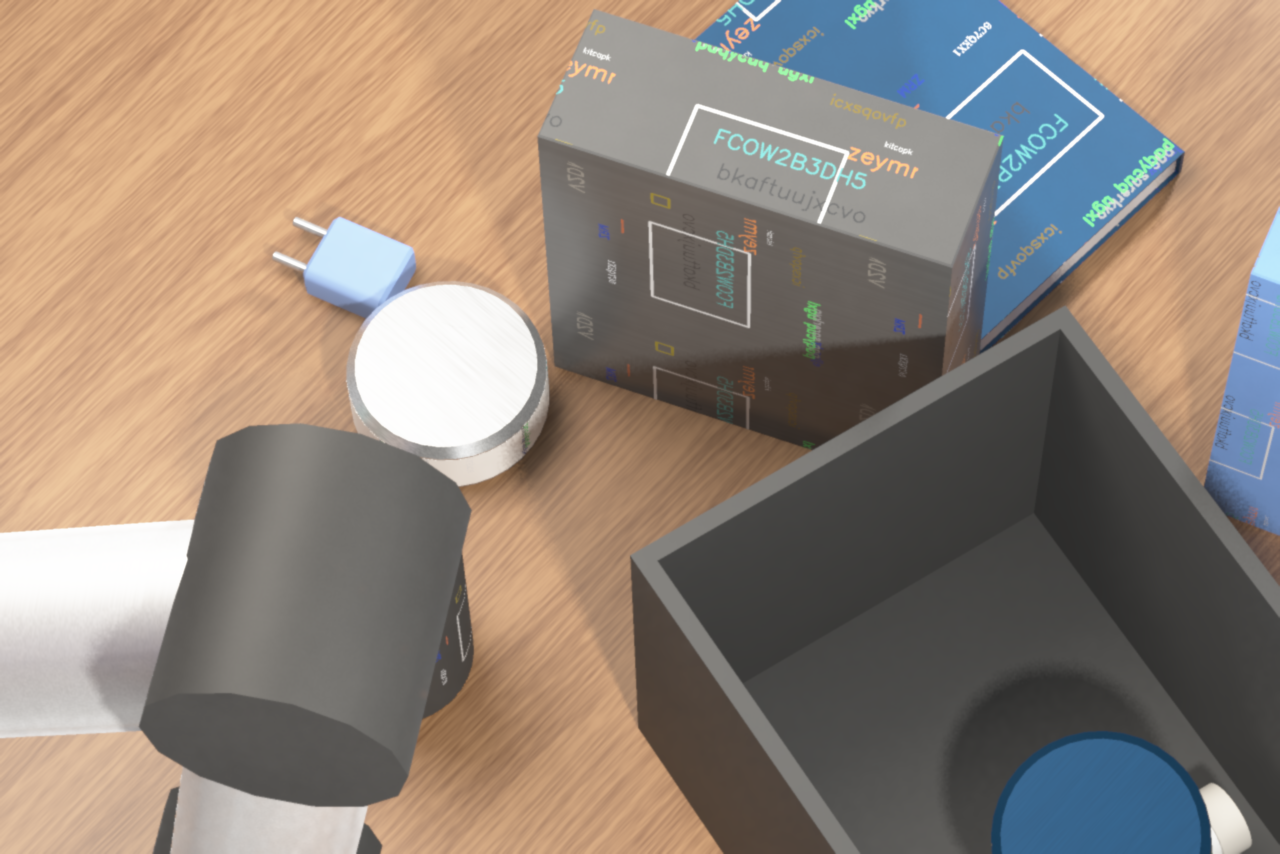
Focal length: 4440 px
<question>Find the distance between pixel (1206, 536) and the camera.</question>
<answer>1.70 m or so.</answer>
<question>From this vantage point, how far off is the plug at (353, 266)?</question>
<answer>1.91 m, roughly.</answer>
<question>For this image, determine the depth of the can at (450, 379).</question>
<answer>That's 1.87 m.</answer>
